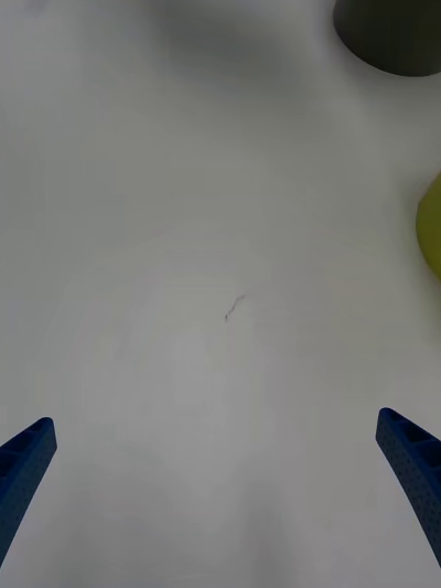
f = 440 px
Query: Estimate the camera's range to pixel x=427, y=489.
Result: 13.1cm
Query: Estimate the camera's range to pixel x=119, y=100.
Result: 42.7cm
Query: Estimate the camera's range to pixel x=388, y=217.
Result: 42.0cm
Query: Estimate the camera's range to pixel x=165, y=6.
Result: 49.3cm
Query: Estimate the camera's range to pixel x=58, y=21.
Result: 45.9cm
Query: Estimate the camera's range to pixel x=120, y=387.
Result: 31.3cm
